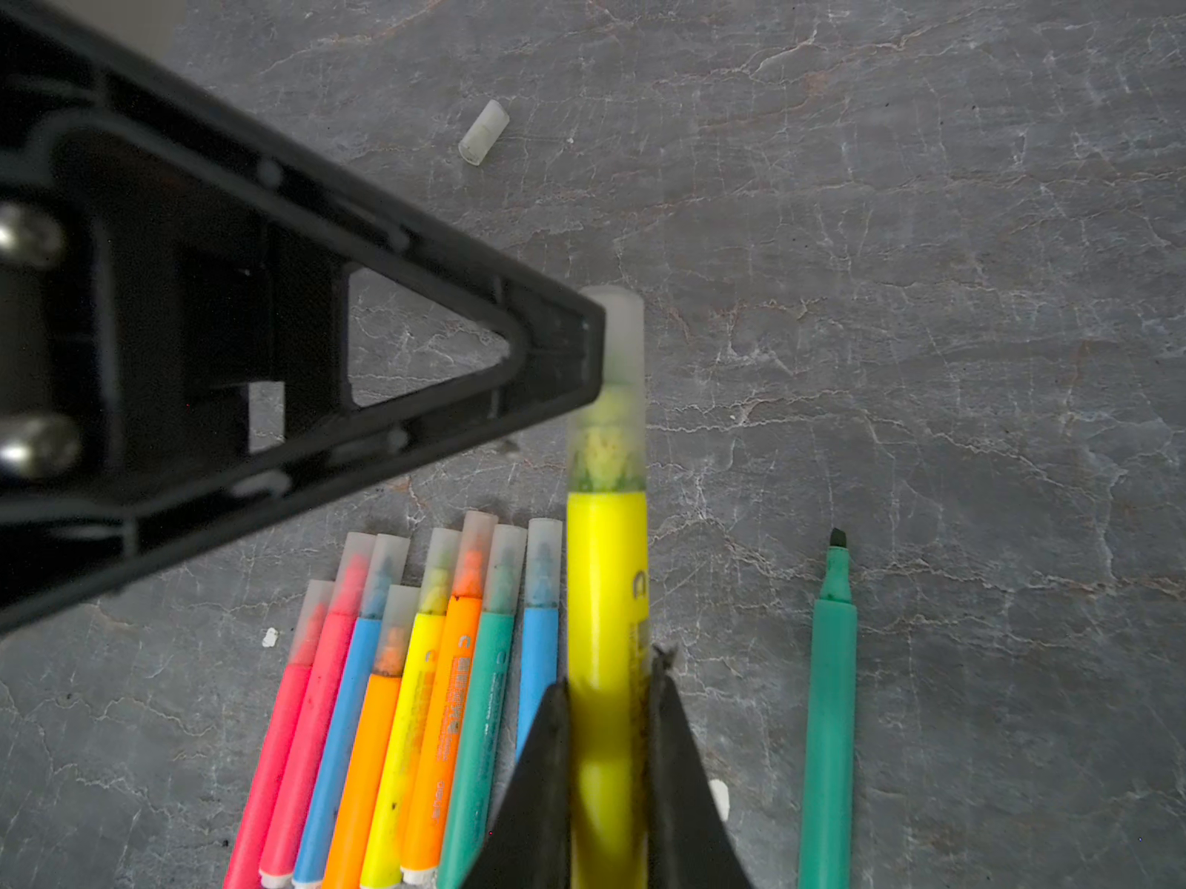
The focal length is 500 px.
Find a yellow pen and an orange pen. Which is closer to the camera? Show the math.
Yellow pen: pixel (611, 640), depth ≈ 8.5 cm
Orange pen: pixel (428, 807), depth ≈ 19.5 cm
Comparison: 8.5 < 19.5
Answer: yellow pen
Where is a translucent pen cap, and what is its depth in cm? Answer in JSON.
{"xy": [546, 529], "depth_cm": 22.0}
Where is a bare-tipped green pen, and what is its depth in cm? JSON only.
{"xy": [833, 627], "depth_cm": 18.3}
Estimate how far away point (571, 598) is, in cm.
8.9
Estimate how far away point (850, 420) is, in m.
0.217
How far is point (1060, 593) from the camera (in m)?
0.181
